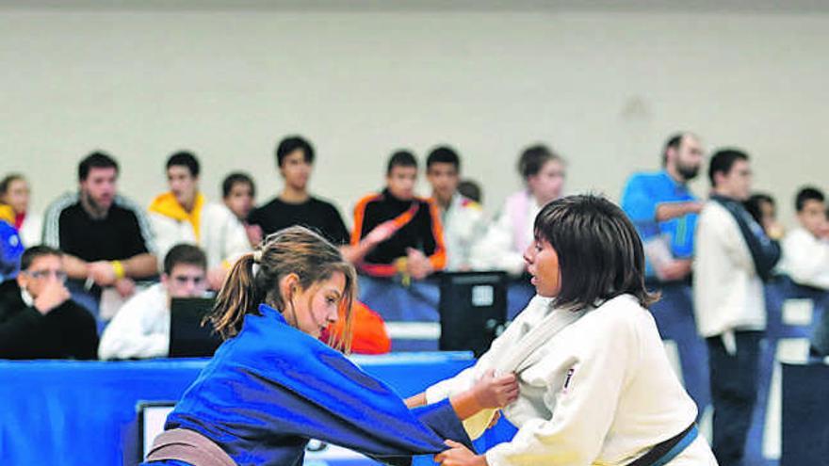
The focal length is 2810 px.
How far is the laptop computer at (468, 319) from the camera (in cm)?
1131.3
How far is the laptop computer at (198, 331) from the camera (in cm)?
1090.1
